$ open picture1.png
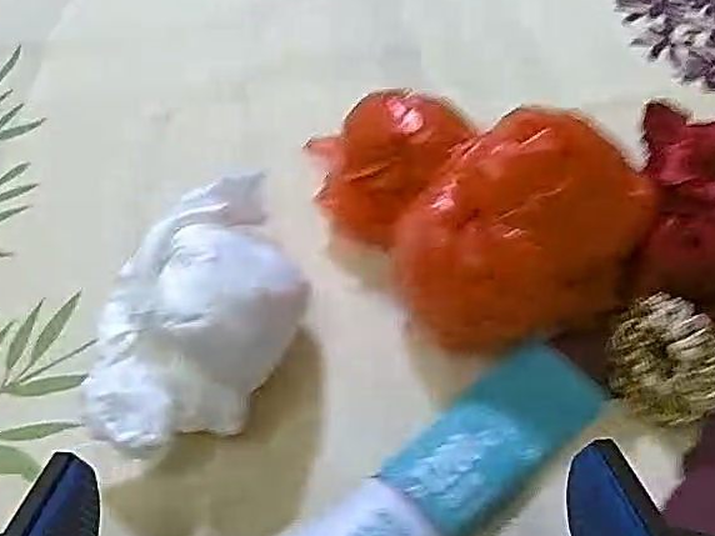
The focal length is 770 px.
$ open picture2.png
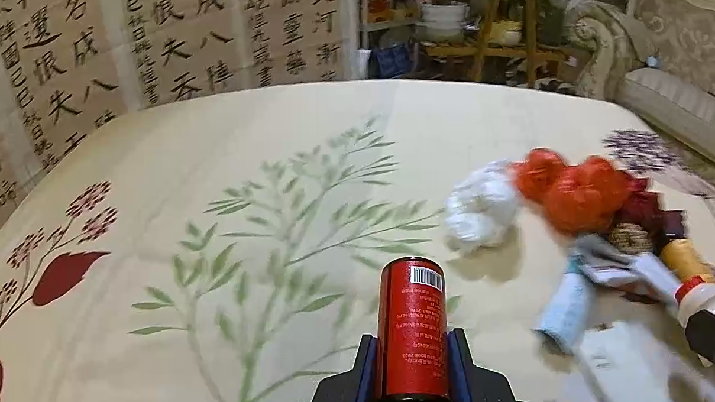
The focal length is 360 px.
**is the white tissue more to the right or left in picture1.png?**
left

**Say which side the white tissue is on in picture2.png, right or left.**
right

